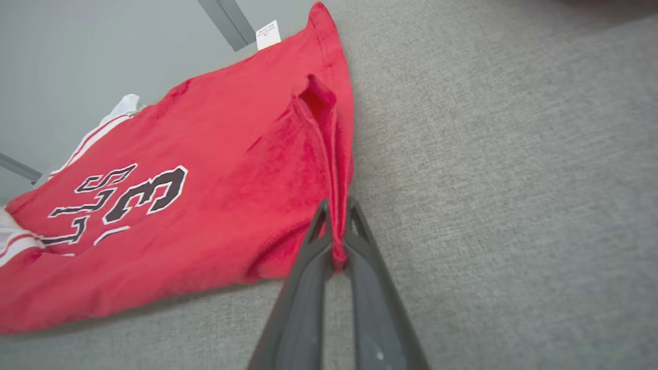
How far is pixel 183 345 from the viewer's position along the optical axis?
0.133m

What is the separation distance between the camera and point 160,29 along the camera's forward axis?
58.5 cm

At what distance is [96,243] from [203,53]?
0.607 meters

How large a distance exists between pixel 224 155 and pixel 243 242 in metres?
0.083

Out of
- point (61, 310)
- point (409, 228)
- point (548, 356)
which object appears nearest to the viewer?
point (548, 356)

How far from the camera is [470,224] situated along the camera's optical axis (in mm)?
108

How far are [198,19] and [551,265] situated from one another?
744mm

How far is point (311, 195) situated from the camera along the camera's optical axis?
0.431 ft

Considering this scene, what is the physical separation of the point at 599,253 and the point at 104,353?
0.864ft

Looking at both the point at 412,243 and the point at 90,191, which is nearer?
the point at 412,243

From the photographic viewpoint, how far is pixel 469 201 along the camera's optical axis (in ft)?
0.369

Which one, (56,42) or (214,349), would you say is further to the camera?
(56,42)

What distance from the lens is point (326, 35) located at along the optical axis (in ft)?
0.695

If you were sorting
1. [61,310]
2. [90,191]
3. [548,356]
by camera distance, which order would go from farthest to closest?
[90,191]
[61,310]
[548,356]

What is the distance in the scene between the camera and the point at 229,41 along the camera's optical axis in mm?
620

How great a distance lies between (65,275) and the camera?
16.6cm

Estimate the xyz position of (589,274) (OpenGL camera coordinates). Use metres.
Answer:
(0.093, -0.033, -0.086)

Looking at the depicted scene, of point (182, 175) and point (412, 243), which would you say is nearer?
point (412, 243)

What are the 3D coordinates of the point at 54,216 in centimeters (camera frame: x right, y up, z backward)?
(-26.8, -3.2, -23.4)

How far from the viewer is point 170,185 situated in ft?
0.627

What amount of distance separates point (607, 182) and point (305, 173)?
13.1 centimetres

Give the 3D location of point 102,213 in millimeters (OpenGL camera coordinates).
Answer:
(-190, -25, -207)

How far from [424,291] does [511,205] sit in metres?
0.052
